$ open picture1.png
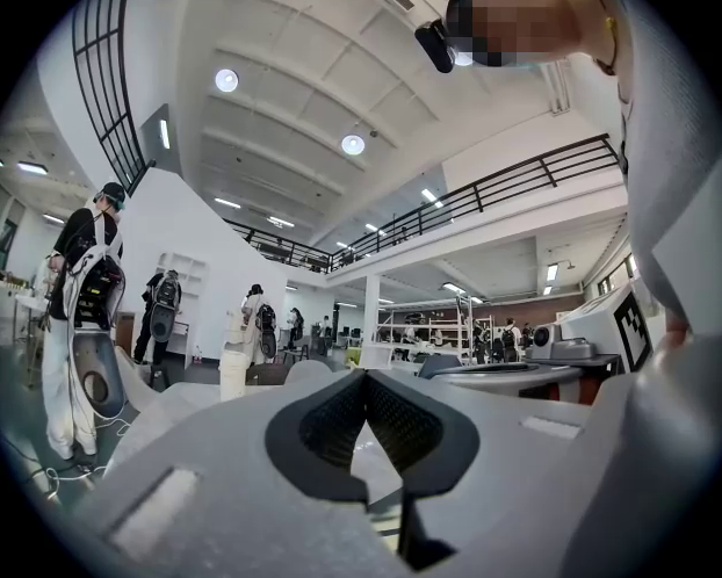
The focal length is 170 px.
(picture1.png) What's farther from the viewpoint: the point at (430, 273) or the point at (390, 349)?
the point at (430, 273)
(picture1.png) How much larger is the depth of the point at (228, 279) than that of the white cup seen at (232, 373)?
2.49 m
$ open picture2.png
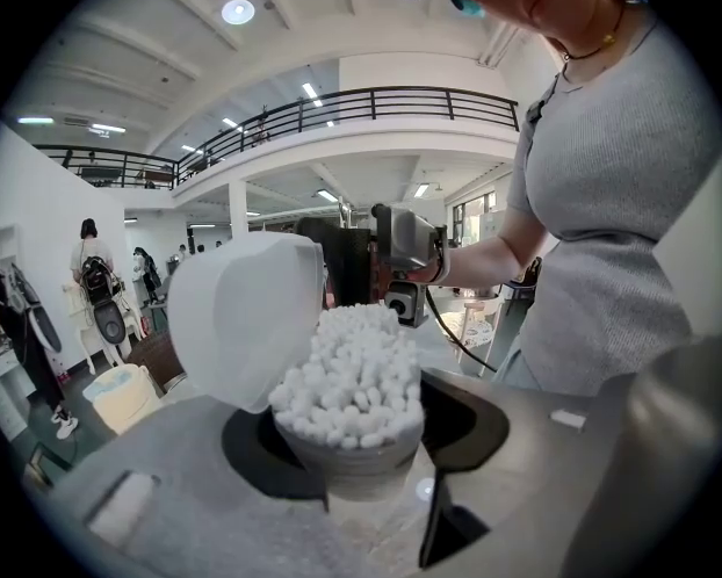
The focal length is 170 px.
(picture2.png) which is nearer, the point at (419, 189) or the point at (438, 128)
the point at (438, 128)
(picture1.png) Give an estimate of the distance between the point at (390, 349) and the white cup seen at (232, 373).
2.11 m
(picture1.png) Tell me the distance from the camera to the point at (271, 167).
4.94 m
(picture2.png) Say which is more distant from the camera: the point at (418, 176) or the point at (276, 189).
the point at (276, 189)
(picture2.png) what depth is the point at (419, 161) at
2.59 m
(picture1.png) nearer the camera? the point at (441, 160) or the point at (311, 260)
the point at (441, 160)
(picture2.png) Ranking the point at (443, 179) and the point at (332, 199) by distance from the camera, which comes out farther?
the point at (332, 199)
